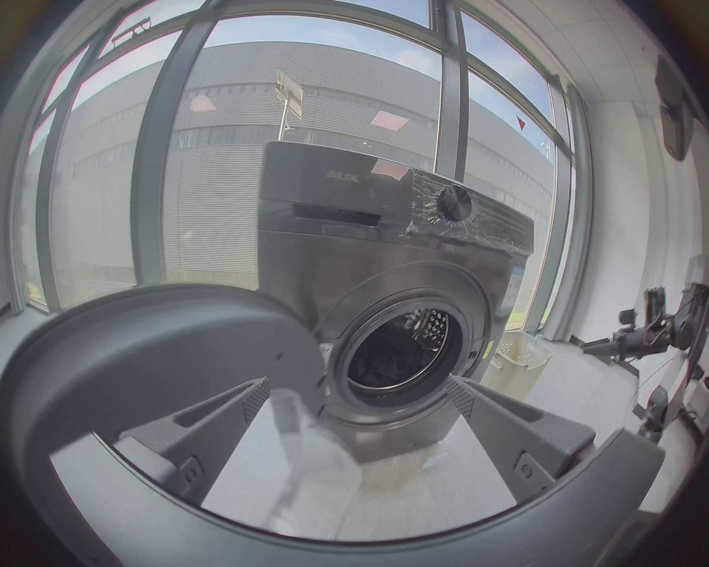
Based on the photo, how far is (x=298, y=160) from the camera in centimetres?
21.8

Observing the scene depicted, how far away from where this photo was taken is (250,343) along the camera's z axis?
0.386 feet

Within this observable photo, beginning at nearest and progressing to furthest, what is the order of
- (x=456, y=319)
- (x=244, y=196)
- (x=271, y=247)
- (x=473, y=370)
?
(x=271, y=247) < (x=456, y=319) < (x=473, y=370) < (x=244, y=196)

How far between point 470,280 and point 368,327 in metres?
0.220

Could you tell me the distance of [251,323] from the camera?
11.8 cm

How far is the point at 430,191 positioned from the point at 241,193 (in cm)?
83.1

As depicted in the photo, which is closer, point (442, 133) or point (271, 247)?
point (271, 247)

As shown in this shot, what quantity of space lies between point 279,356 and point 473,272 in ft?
1.170

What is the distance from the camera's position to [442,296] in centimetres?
34.4

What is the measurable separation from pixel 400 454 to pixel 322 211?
0.784m

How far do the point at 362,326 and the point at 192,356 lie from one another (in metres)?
0.268

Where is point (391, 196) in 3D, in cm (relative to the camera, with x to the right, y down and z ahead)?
(5.2, -12.1, 25.3)

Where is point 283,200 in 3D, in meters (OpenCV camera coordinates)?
(-0.089, -0.103, 0.222)

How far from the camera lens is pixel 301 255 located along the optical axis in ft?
0.847

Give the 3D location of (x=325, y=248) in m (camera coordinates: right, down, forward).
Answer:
(-0.040, -0.047, 0.262)

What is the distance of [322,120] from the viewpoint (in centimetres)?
70.8

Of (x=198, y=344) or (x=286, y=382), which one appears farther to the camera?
(x=286, y=382)

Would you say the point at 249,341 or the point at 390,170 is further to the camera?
the point at 390,170

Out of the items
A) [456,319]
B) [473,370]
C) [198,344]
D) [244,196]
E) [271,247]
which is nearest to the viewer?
[198,344]

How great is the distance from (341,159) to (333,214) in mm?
78

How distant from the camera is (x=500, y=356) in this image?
2.102 feet

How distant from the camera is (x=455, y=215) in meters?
0.279

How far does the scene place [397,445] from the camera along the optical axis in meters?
0.494
